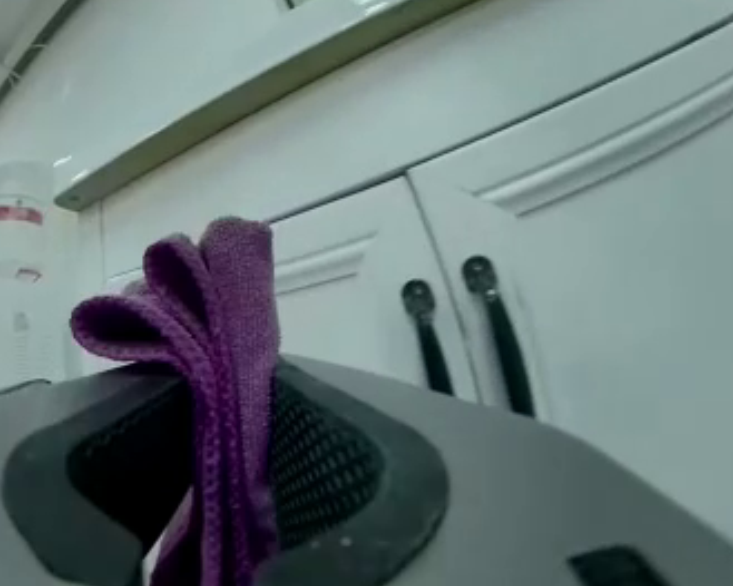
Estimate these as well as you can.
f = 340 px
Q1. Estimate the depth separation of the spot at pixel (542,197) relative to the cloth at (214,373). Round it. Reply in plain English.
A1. Taking the cloth at (214,373) as the reference, the spot at pixel (542,197) is farther away by 11 cm.

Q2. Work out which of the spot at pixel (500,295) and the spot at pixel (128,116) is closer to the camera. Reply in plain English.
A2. Between the spot at pixel (500,295) and the spot at pixel (128,116), the one more in the foreground is the spot at pixel (500,295).

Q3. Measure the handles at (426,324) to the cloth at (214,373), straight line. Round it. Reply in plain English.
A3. A string stretched from the handles at (426,324) to the cloth at (214,373) would measure 13 cm.

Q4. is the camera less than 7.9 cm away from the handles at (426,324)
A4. nope

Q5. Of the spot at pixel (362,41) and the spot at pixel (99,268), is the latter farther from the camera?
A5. yep

